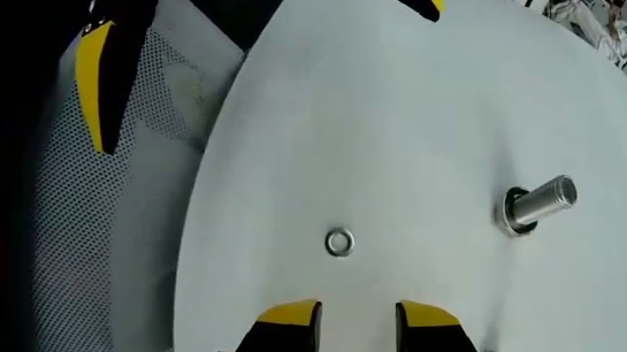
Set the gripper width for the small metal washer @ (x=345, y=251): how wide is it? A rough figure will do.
roughly 0.02 metres
